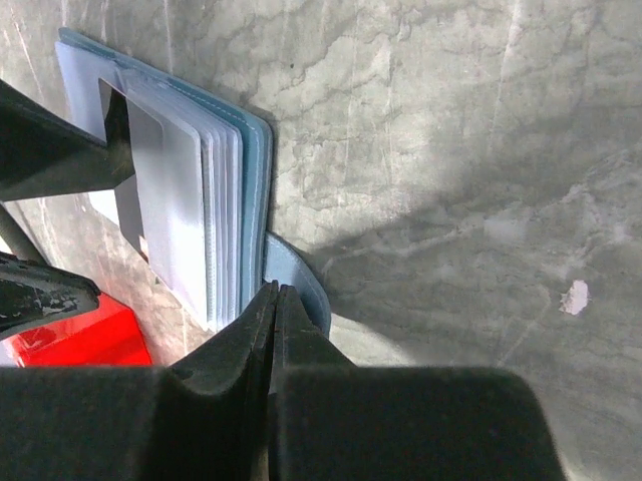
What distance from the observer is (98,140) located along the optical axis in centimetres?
19.8

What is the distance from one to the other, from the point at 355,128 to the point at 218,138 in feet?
0.154

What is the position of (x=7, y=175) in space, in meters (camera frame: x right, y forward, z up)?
(-0.151, 0.198, 0.031)

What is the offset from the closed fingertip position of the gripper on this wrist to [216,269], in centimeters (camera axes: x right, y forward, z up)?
(-2.5, 1.5, 0.7)

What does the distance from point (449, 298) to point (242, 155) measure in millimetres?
79

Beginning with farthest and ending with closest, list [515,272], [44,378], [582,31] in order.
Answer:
[515,272]
[582,31]
[44,378]

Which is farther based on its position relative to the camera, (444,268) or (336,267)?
(336,267)

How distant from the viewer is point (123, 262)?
0.297 metres

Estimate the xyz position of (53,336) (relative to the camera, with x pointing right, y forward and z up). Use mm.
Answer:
(-189, 295, -68)

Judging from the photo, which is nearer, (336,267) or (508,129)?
(508,129)

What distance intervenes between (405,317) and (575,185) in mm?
59

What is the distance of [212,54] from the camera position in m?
0.145

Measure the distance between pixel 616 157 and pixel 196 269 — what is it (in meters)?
0.139

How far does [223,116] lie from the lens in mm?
146

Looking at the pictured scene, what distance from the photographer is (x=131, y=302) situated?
31.8 centimetres

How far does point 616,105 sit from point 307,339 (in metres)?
0.071

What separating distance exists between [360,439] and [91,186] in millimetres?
219

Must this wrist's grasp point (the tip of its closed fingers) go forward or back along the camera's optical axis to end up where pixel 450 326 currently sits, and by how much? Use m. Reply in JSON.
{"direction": "back", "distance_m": 0.032}

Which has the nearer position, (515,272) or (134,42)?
(515,272)

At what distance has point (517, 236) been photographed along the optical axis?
0.095m

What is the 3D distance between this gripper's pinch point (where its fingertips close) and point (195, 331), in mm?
120

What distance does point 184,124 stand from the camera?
141 millimetres

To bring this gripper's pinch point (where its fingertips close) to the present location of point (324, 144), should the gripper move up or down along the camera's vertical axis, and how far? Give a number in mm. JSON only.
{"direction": "up", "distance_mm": 45}

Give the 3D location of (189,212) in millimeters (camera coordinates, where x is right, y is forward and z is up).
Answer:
(-49, 158, 10)

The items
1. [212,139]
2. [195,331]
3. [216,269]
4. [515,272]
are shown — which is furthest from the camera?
[195,331]

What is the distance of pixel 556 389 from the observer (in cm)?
10.2

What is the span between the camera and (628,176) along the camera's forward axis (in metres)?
0.078
